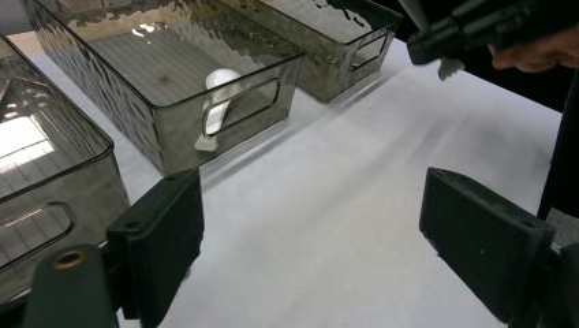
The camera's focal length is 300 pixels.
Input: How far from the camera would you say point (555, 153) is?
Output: 348 millimeters
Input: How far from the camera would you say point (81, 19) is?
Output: 344 millimeters
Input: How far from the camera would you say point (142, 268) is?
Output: 64 millimeters
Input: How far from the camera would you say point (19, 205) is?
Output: 138 millimeters
